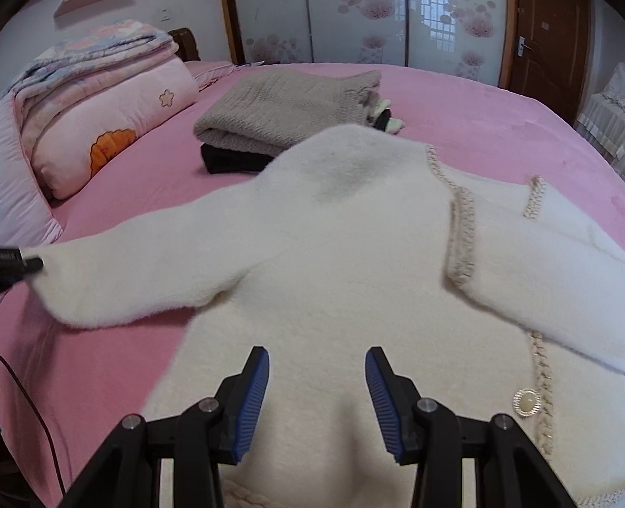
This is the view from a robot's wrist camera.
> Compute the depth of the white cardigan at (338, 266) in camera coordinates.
22.0cm.
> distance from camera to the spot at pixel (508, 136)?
45.2cm.
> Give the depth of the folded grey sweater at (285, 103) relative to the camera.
38.0cm.
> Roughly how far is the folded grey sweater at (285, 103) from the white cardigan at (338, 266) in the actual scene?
30.4cm.
